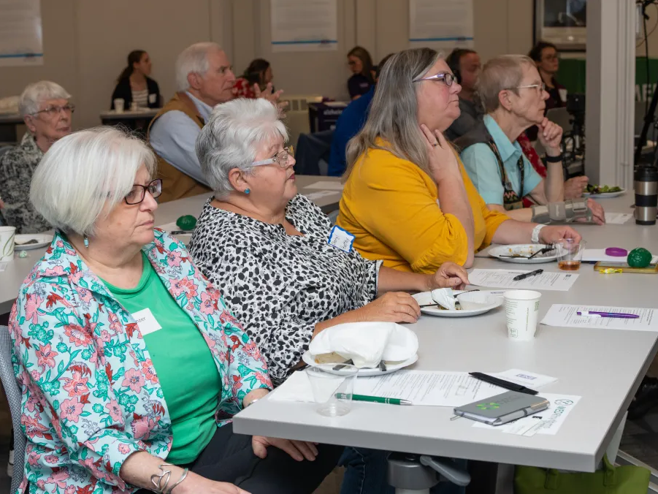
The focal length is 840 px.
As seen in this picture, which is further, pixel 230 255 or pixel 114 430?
pixel 230 255

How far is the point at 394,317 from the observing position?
2050 millimetres

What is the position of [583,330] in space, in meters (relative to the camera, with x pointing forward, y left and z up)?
(1.93, -0.58, -0.19)

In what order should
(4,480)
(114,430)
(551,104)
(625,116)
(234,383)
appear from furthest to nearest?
(551,104), (625,116), (4,480), (234,383), (114,430)

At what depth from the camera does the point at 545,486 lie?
218cm

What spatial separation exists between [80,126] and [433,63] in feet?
25.6

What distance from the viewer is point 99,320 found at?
67.1 inches

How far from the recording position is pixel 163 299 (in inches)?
75.4

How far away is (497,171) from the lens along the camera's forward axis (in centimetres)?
346

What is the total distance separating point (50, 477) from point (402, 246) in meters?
1.35

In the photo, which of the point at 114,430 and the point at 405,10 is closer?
the point at 114,430

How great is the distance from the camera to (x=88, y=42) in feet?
31.6

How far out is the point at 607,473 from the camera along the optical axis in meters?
2.24

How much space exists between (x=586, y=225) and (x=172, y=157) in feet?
7.19

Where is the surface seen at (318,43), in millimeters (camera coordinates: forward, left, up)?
(10045, 131, 2420)

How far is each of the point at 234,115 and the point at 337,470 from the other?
55.6 inches

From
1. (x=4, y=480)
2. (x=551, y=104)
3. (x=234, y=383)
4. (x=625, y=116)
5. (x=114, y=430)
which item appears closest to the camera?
(x=114, y=430)

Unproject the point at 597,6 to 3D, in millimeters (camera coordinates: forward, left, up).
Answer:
(4473, -1416, 1264)

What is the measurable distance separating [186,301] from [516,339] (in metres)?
0.75

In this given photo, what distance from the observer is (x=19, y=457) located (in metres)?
1.71

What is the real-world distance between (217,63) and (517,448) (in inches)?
151

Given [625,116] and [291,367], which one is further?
[625,116]

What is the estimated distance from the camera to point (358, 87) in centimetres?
954
